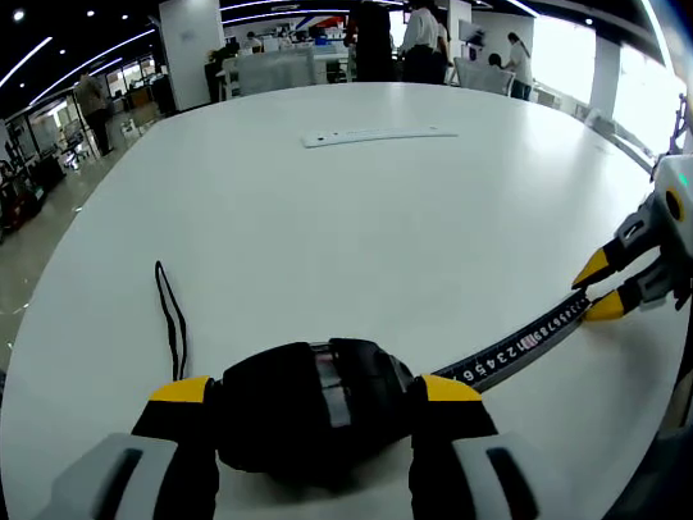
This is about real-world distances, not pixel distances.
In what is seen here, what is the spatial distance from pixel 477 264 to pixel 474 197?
117 mm

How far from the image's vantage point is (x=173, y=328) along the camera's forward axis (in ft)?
0.576

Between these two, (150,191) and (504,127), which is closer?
(150,191)

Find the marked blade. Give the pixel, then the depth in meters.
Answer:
(519, 345), 0.167 meters

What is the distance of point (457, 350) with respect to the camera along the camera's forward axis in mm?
169

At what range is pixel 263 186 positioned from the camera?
0.315 metres

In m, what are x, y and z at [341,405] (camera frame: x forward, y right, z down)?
(0.076, -0.001, 0.046)

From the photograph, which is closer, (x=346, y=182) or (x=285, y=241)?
(x=285, y=241)

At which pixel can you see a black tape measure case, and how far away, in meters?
[314,420], 0.073 meters

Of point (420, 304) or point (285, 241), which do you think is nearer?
point (420, 304)

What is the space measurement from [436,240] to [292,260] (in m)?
0.133

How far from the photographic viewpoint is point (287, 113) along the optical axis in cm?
55.6

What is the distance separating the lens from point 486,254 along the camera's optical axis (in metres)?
0.233

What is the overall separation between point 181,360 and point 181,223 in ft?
0.570

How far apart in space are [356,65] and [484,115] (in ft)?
7.272

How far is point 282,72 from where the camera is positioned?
1272 mm

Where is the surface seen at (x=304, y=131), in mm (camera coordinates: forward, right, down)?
(455, -76, -238)

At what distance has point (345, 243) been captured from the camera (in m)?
0.242

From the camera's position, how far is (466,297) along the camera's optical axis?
0.200 m
